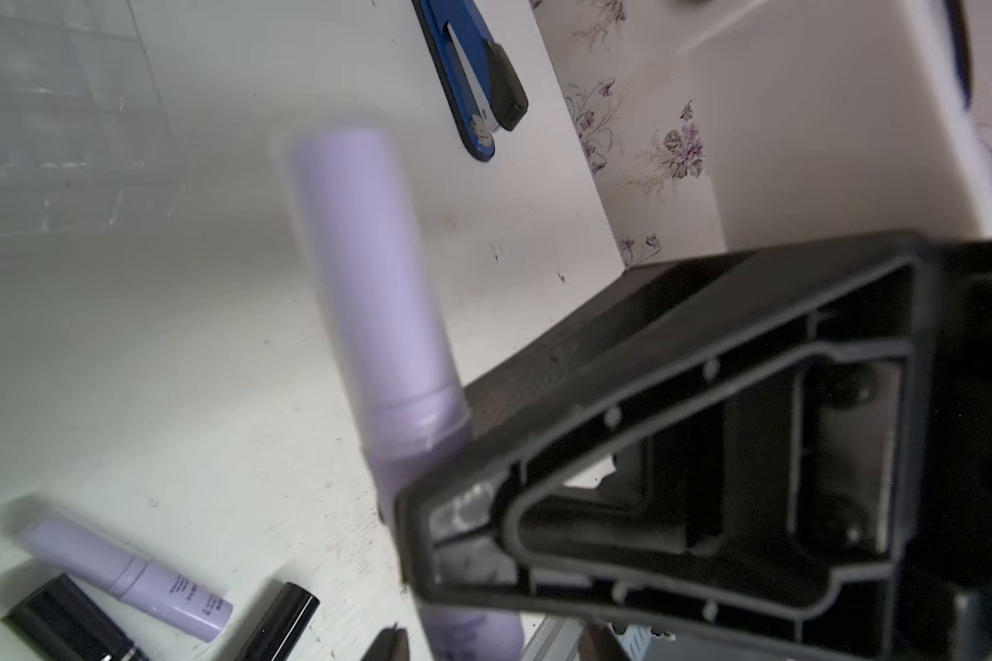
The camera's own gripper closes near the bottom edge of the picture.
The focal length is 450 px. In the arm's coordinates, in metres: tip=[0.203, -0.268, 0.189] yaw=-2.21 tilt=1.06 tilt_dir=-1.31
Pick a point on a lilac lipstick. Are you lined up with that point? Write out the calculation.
Lilac lipstick: at (378, 297)
Going straight down, the gripper lands at: (213, 585)
Gap right in the picture ≈ -0.051 m, after correcting for the viewing angle (in raw pixels, the point is right of the landing spot)
Gap up in the picture ≈ 0.048 m
Picture right, in the arm's axes = (cos(yaw), sin(yaw)) = (cos(-2.21), sin(-2.21)) = (-0.597, -0.803)
Picture up, in the arm's axes = (-sin(yaw), cos(yaw)) = (0.803, -0.597)
Move = gap right × picture right + gap up × picture up = -0.051 × (-0.597, -0.803) + 0.048 × (0.803, -0.597) = (0.069, 0.012) m
Target = tip + move = (0.203, -0.268) + (0.069, 0.012) = (0.272, -0.256) m
Distance to move = √(0.069² + 0.012²) = 0.070 m
Lined up (within 0.02 m)? 0.070 ≥ 0.02, so no
